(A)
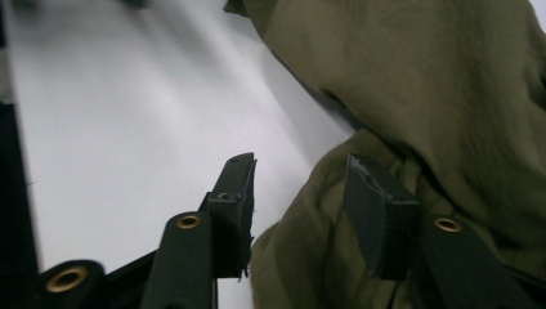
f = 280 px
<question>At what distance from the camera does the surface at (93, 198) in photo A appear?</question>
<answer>0.171 meters from the camera.</answer>
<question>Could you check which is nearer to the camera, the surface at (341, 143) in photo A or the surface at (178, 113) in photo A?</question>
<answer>The surface at (341, 143) in photo A, by the look of it.</answer>
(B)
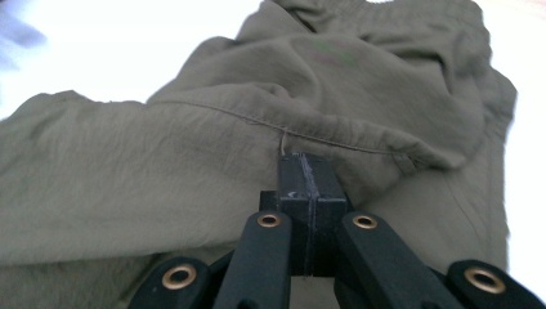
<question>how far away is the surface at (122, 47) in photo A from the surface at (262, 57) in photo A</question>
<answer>My estimate is 0.123 meters.</answer>
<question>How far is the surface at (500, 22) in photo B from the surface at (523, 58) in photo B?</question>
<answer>Around 0.051 meters, point to point.</answer>
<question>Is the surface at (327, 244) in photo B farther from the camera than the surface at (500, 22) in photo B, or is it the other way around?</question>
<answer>It would be the surface at (500, 22) in photo B.</answer>
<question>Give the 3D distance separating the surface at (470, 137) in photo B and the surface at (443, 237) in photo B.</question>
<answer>approx 0.070 meters</answer>
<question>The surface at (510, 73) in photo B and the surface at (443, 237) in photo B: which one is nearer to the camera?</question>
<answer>The surface at (443, 237) in photo B sits closer.</answer>
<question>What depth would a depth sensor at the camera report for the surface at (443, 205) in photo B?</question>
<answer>Roughly 0.166 meters from the viewpoint.</answer>
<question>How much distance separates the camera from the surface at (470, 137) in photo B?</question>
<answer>Roughly 0.181 meters.</answer>
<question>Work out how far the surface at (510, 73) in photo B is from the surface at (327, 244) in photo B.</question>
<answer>About 0.257 meters.</answer>
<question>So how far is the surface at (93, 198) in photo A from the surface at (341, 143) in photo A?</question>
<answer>Somewhere around 0.155 meters.</answer>
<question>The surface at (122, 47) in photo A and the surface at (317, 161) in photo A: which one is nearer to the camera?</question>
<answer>It's the surface at (317, 161) in photo A.</answer>
